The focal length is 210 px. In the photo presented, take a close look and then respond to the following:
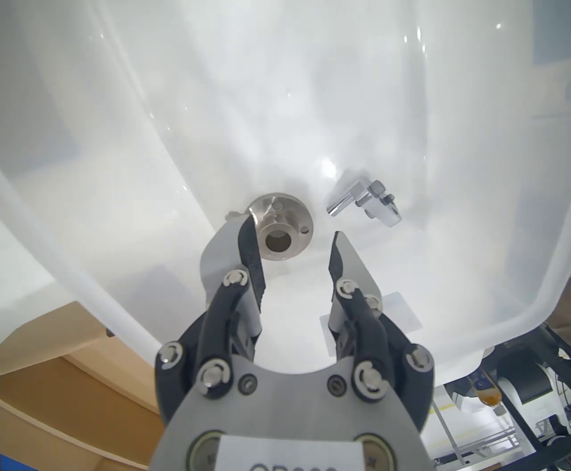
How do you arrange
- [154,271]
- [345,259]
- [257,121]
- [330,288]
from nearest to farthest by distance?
[345,259] < [257,121] < [154,271] < [330,288]

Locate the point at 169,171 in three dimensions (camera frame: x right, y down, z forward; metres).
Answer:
(-0.076, -0.045, 0.141)

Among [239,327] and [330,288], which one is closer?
[239,327]

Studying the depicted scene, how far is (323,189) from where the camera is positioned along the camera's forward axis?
0.520 ft

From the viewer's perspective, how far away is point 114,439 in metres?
0.252

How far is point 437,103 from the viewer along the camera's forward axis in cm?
13.4

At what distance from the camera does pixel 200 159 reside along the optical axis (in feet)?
0.459

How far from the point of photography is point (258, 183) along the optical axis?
5.97 inches

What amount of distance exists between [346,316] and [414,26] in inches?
6.46

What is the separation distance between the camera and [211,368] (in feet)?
0.200

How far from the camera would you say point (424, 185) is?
163mm

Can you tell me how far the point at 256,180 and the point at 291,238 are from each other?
0.048 metres

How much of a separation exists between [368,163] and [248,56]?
101mm

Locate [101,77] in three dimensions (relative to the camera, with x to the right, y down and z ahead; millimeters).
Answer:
(-103, -90, 111)

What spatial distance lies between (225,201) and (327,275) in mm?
113

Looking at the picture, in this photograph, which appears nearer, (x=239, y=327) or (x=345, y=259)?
(x=239, y=327)

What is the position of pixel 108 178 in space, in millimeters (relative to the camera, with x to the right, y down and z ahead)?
(-119, -40, 139)

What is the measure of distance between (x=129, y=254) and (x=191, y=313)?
0.082 meters

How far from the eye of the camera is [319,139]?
0.462 feet

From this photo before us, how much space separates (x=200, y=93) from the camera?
4.79 inches

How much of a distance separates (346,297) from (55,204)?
20.6cm

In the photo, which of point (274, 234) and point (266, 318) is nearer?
point (274, 234)

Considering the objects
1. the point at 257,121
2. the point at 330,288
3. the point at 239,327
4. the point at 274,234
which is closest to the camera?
the point at 239,327
